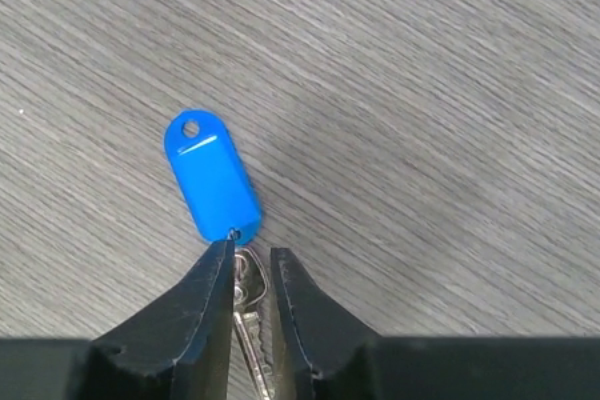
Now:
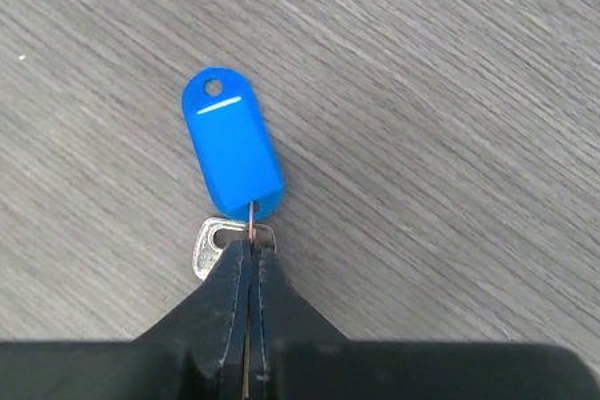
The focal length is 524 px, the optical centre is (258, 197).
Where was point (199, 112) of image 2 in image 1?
[180, 153]
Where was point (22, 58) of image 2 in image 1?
[21, 111]
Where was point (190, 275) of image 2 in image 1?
hidden
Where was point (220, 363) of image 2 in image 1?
on the gripper
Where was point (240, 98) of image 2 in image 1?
[216, 137]
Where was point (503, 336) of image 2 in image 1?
[471, 331]
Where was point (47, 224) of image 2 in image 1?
[55, 260]
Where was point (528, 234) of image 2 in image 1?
[488, 238]
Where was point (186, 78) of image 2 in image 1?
[168, 119]
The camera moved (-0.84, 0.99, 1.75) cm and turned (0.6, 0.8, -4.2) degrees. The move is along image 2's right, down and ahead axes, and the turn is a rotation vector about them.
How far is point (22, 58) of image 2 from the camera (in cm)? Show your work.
In image 1: (21, 111)
Lens distortion: small
Corrected for the turn = (21, 111) rotated by (-0.6, -0.8, 4.2) degrees = (19, 99)
Disparity in y = 99 − 58 = 41 px
Pixels from centre = 99 − 197 = -98 px
Depth = (focal length × move down − pixels from centre × move ahead) / disparity = (524 × 0.99 − (-98) × 1.75) / 41 = (518.76 − (-171.5)) / 41 = 690.26 / 41 = 16.8 cm
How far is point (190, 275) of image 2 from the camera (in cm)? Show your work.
In image 1: hidden, so can't triangulate
Depth ≈ 16.0 cm
